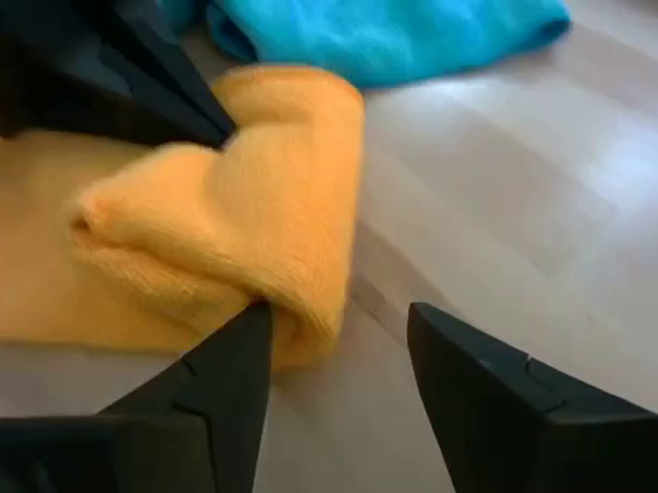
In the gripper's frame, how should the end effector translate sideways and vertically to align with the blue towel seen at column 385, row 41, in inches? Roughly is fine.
It's 1 in right and 3 in up.
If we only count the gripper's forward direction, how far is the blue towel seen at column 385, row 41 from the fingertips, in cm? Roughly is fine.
The blue towel seen at column 385, row 41: 12 cm.
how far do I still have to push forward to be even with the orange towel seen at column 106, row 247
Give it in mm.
Approx. 16 mm.
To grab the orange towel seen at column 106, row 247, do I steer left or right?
Left!
